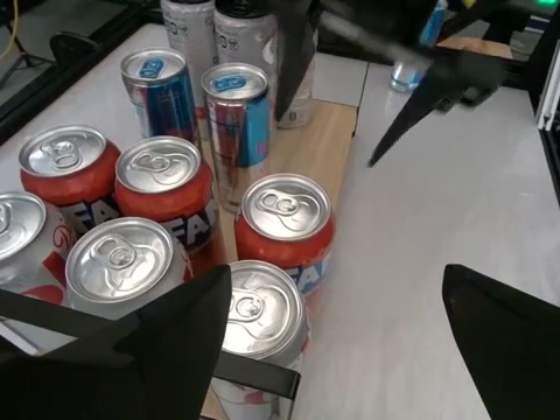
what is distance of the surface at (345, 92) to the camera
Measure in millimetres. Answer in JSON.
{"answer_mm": 605}
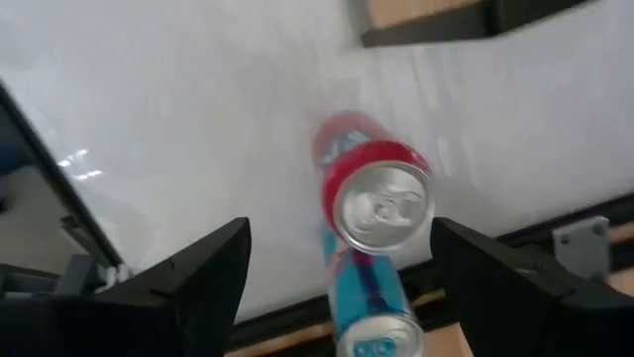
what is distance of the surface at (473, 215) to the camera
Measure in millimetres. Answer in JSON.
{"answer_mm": 310}
